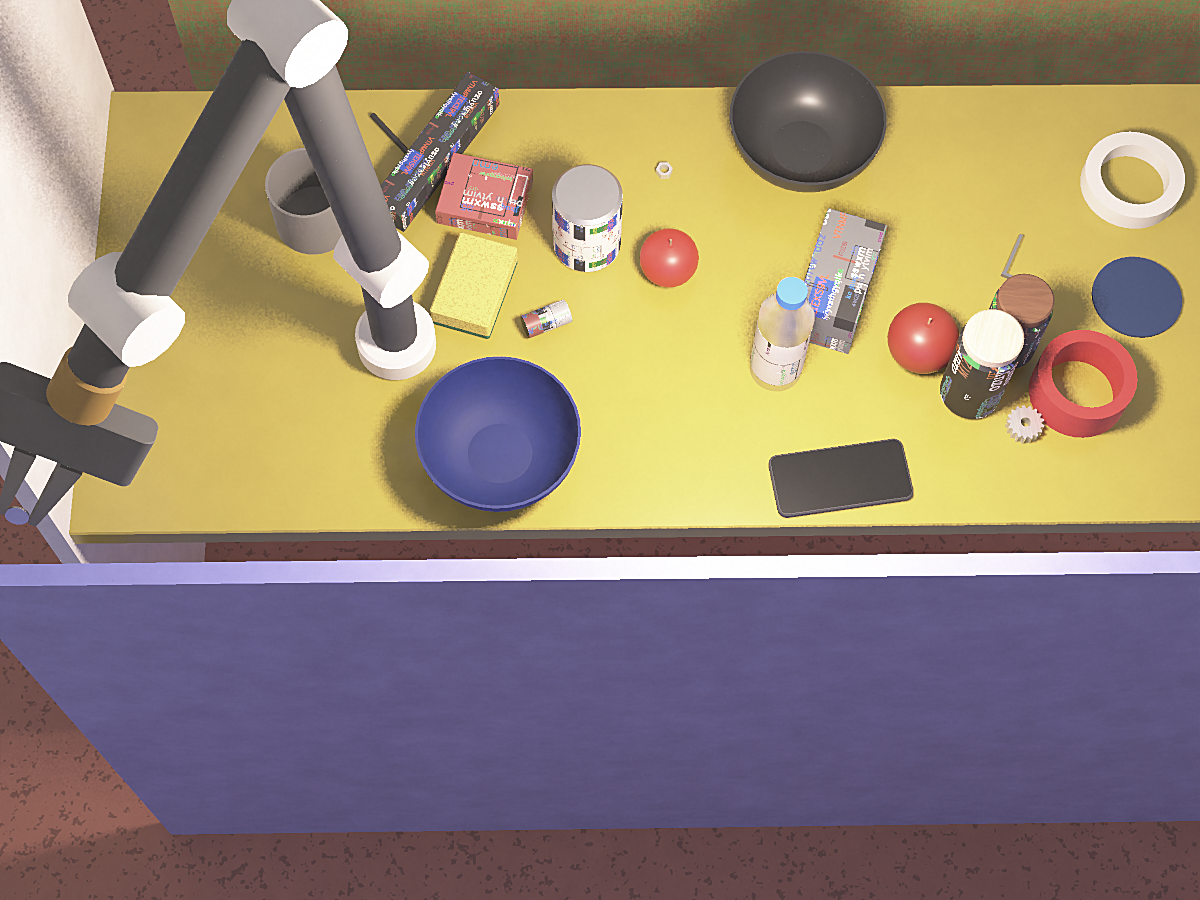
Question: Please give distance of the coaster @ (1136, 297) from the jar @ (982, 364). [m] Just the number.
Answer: 0.27

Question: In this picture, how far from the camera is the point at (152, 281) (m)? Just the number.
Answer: 1.57

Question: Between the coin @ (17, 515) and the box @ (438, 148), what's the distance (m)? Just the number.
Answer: 0.66

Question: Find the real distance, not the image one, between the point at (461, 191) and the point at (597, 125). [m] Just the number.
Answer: 0.18

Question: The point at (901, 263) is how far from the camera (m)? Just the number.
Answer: 2.17

